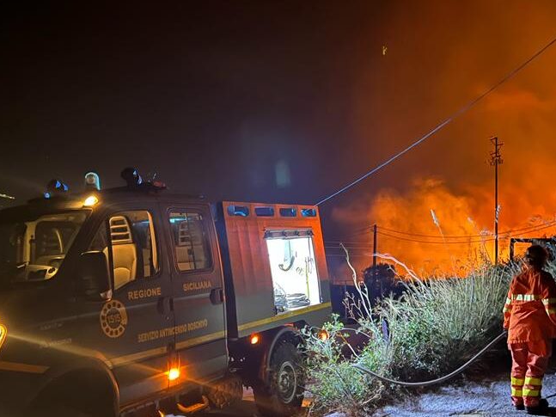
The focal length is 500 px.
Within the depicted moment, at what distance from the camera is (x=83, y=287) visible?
3.68m

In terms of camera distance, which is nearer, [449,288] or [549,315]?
[549,315]

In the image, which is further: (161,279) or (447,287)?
(447,287)

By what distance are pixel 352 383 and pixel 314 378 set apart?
948 millimetres

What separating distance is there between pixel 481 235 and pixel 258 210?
3.32 metres

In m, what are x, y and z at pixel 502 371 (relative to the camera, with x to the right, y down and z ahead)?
(2.54, 1.84, 5.62)

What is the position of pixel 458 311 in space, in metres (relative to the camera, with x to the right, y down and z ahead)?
(2.09, 1.19, 5.75)

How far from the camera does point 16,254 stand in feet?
14.7

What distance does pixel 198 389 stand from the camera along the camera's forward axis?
186 inches

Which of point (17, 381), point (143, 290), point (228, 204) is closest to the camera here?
point (17, 381)

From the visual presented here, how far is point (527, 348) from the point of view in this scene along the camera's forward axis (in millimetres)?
4432

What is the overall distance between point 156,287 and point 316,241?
10.1 feet

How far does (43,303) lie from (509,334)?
3.90 m

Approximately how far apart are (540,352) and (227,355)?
292 centimetres

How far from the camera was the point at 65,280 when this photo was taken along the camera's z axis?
3.68 metres

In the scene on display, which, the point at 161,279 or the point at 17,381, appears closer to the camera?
the point at 17,381

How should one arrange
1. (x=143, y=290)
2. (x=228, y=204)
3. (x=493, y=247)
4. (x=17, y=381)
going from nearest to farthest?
(x=17, y=381), (x=143, y=290), (x=228, y=204), (x=493, y=247)

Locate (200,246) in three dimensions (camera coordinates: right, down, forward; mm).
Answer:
(-784, 383, 5081)

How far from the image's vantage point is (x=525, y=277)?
4557 mm

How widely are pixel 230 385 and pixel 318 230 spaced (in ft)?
8.86

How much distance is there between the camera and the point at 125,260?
4459 mm

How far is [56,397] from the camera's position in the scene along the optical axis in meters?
3.60

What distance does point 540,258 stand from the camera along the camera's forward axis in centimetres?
449
